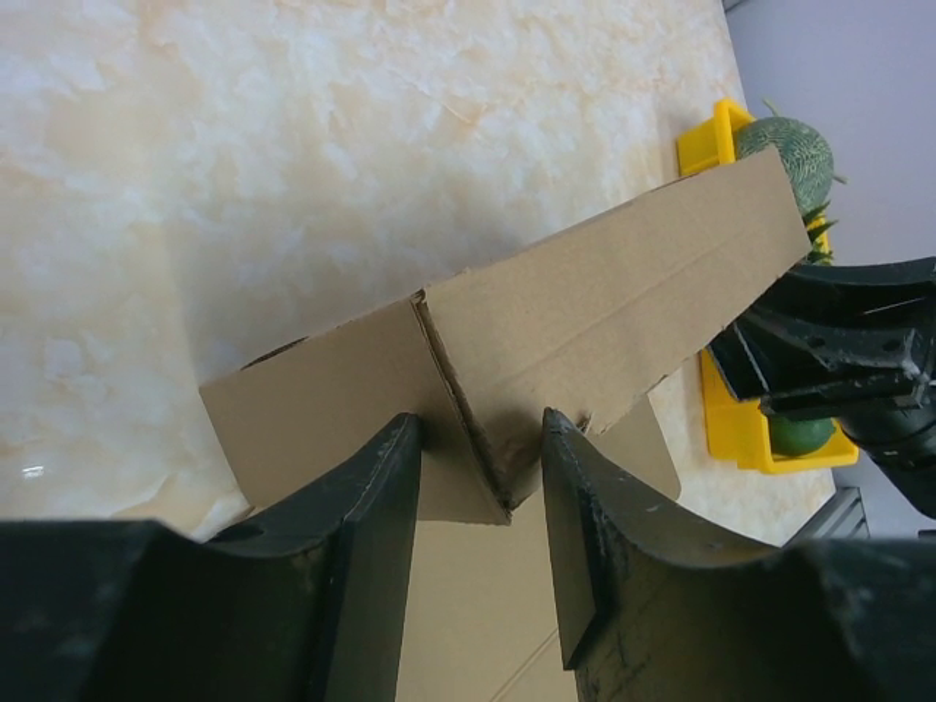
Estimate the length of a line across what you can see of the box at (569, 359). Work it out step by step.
Actual size ≈ 28.4 cm
Edges: (247, 498), (790, 265)
Size in the image = sqrt((790 - 247)^2 + (498 - 265)^2) = 591 px
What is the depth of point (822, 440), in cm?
56.5
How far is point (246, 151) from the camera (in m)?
0.299
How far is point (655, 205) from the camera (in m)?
0.214
